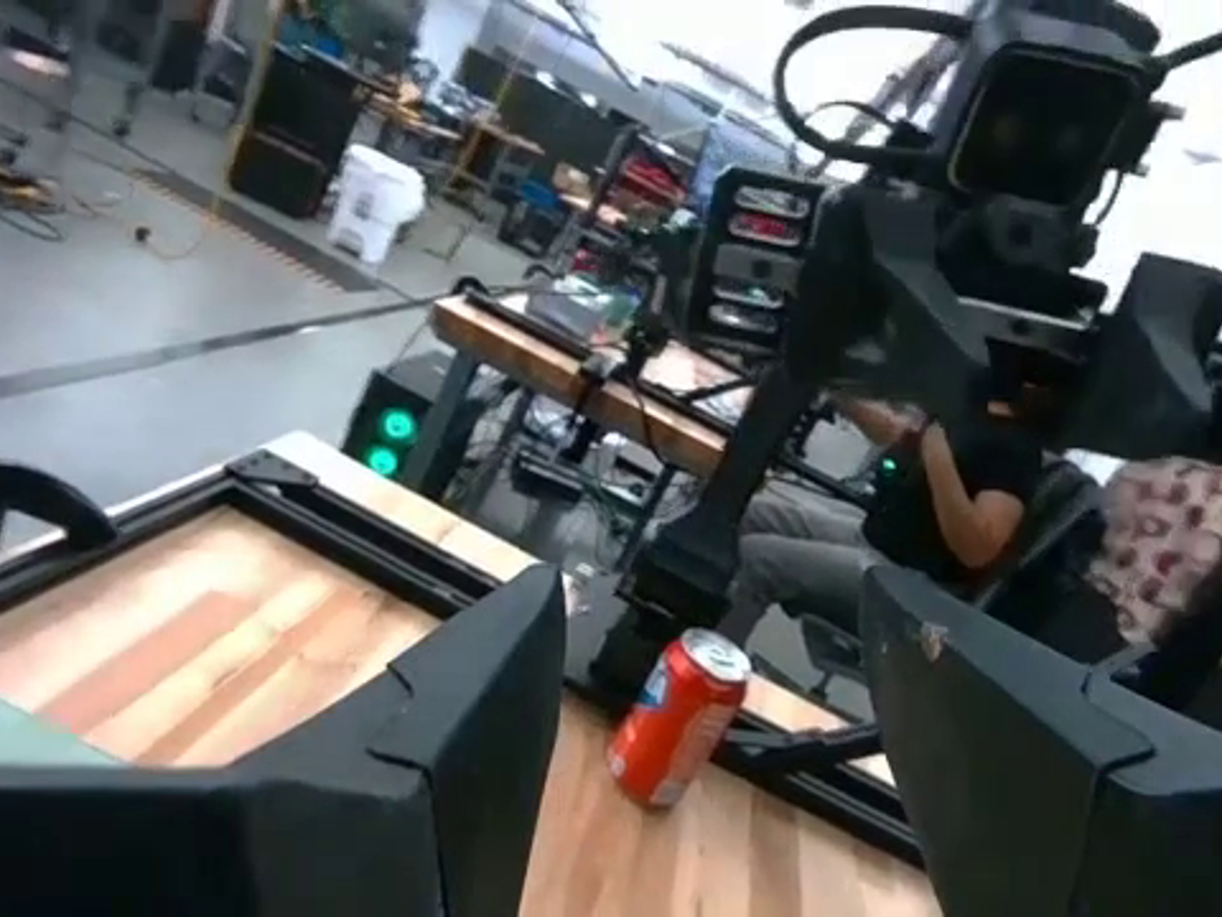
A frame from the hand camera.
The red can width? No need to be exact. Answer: 6 cm.
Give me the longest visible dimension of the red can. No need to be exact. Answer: 13 cm.
